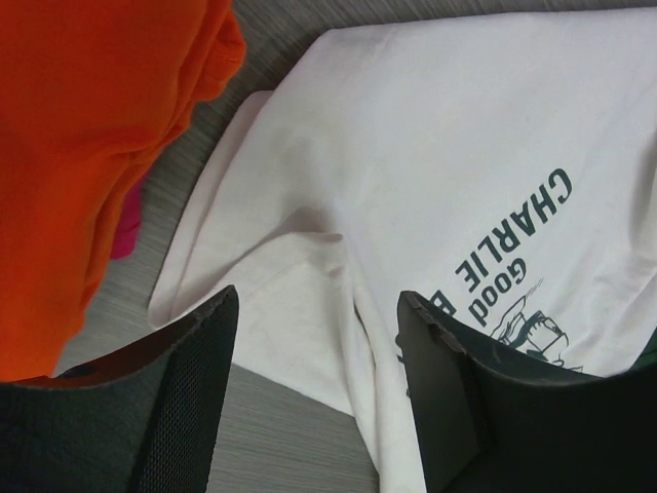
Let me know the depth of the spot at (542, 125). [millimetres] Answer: 266
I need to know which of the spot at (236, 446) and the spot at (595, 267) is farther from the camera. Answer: spot at (595, 267)
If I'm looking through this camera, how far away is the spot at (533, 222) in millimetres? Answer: 299
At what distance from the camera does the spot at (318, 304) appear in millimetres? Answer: 236
